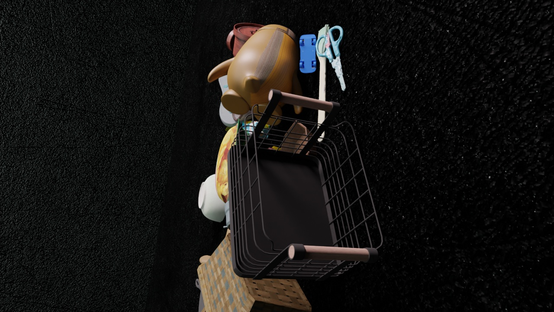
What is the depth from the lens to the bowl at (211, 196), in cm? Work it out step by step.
Opposite edges: (206, 178), (221, 222)
Actual span across the view ≈ 14.3 cm
Apparent span = √((221 − 206)² + (222 − 178)²) = 46 px
Focal length ≈ 400 px
Depth = focal length × actual span ÷ apparent span = 400 × 14.3 ÷ 46 = 124.3 cm
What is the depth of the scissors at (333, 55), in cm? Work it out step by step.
Opposite edges: (339, 25), (342, 90)
Actual span across the view ≈ 10.9 cm
Apparent span = √((342 − 339)² + (90 − 25)²) = 65 px
Depth = focal length × actual span ÷ apparent span = 400 × 10.9 ÷ 65 = 67.1 cm
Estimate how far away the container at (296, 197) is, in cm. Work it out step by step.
Opposite edges: (305, 96), (305, 279)
Actual span across the view ≈ 25.1 cm
Apparent span = 279 − 96 = 183 px
Depth = focal length × actual span ÷ apparent span = 400 × 25.1 ÷ 183 = 54.9 cm
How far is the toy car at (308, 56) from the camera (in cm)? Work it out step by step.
Opposite edges: (307, 34), (307, 73)
Actual span across the view ≈ 7.6 cm
Apparent span = 73 − 34 = 39 px
Depth = focal length × actual span ÷ apparent span = 400 × 7.6 ÷ 39 = 77.9 cm
